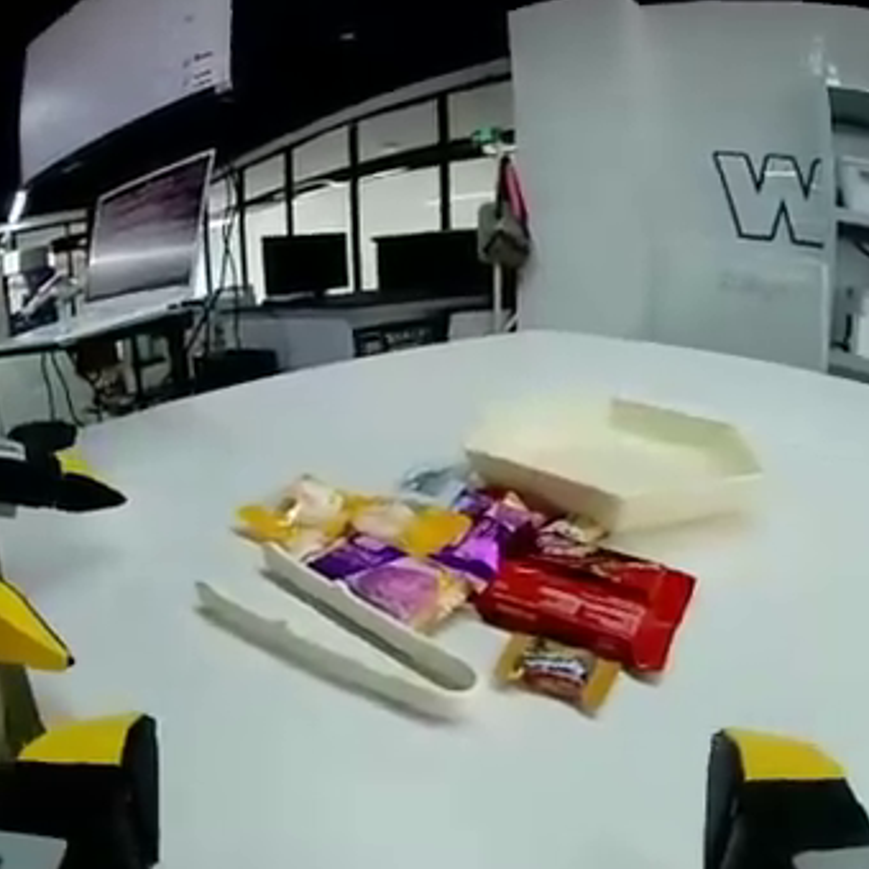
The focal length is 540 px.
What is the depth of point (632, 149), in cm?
214.9
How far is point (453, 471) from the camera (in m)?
0.366
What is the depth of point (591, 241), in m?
2.449
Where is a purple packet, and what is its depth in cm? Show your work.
Location: (356, 550)
Endpoints: (315, 569), (385, 543)
Apparent span = sqrt((385 - 315)^2 + (569 - 543)^2) = 75 px
True span: about 3.6 cm
Depth = focal length * true span / apparent span = 540 * 3.6 / 75 = 25.9 cm
